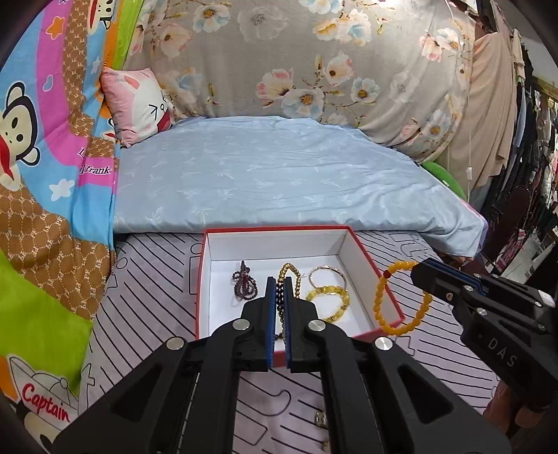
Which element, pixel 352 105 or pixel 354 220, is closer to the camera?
pixel 354 220

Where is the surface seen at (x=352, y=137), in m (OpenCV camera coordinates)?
(0.388, -0.476, 1.024)

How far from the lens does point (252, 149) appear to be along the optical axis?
66.8 centimetres

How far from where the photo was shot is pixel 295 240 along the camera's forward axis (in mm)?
338

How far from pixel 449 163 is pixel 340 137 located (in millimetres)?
774

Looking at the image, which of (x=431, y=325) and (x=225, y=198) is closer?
(x=431, y=325)

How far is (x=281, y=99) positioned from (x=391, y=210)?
2.650 feet

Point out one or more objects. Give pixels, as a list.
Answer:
- cartoon blanket (45, 407)

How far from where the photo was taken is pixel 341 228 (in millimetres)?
343

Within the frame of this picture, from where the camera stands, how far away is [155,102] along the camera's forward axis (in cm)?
67.9

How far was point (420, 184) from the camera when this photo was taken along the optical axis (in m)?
0.701

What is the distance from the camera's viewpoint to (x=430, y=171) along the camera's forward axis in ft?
3.062

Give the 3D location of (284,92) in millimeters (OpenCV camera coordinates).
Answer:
(28, -666, 919)

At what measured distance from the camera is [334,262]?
0.363 m

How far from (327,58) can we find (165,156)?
860mm

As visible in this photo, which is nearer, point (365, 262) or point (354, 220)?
point (365, 262)

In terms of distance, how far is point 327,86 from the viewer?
906 millimetres

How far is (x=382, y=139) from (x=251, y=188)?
1000mm
